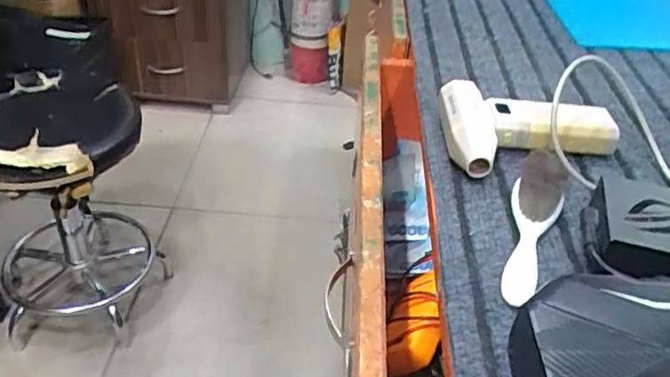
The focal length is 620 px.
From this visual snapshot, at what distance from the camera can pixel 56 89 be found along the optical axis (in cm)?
119.1

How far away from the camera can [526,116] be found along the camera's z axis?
509 millimetres

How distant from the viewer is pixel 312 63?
215.4 centimetres

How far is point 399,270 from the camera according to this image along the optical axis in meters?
0.64

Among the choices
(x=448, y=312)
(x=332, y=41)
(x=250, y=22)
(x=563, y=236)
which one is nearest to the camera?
(x=448, y=312)

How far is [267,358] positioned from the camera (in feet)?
4.25

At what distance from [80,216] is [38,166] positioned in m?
0.40

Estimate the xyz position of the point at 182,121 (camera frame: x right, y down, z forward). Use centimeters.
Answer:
(-49.2, -21.7, 200.0)

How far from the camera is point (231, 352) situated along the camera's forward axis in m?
1.31

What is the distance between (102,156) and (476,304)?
0.85 metres

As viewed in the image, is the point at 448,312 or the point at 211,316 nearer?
the point at 448,312

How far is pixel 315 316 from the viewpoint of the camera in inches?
52.24

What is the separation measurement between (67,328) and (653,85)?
1.18 metres

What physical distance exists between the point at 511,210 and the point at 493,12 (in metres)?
0.40

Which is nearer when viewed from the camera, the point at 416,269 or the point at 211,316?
the point at 416,269

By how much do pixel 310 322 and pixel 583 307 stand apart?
1045 millimetres

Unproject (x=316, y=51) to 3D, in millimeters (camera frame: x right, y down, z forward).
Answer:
(-62, -465, 2098)

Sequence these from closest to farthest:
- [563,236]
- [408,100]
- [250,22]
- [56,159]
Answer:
[563,236]
[408,100]
[56,159]
[250,22]

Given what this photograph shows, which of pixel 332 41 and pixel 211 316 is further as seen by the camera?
pixel 332 41

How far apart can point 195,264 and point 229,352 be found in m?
0.29

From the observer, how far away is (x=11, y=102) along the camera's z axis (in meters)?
1.17

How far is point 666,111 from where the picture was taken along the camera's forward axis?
0.58m

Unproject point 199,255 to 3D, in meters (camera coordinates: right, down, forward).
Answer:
(-0.338, 0.167, 1.542)
